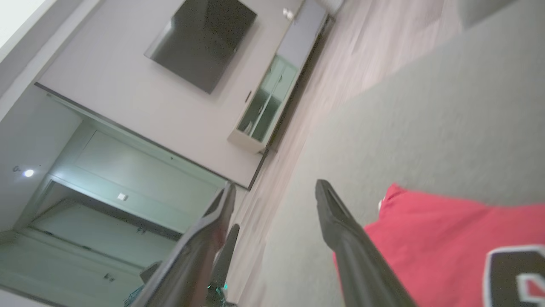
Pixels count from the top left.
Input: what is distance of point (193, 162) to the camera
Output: 2267 mm
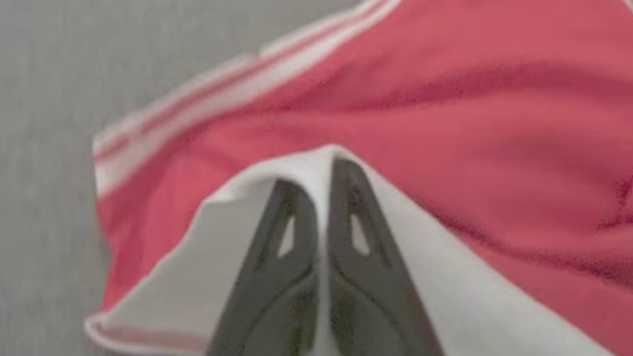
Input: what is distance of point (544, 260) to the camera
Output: 190 mm
